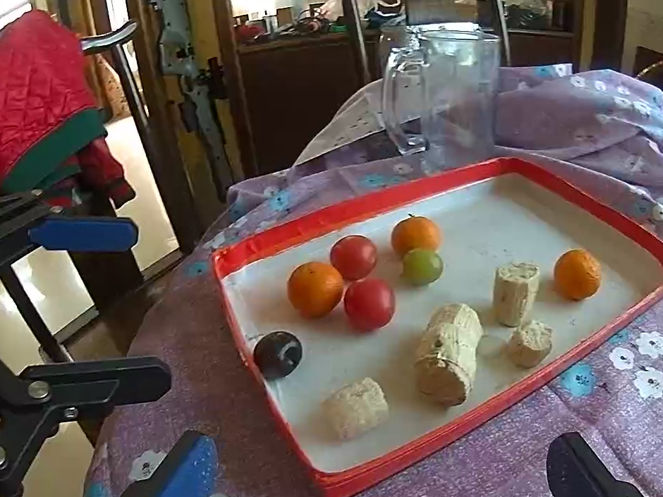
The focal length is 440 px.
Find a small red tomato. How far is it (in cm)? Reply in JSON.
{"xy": [369, 301], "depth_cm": 26.1}
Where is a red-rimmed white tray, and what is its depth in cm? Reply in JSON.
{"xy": [499, 211], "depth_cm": 37.1}
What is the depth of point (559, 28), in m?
1.26
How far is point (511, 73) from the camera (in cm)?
47.0
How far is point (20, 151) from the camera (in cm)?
42.7
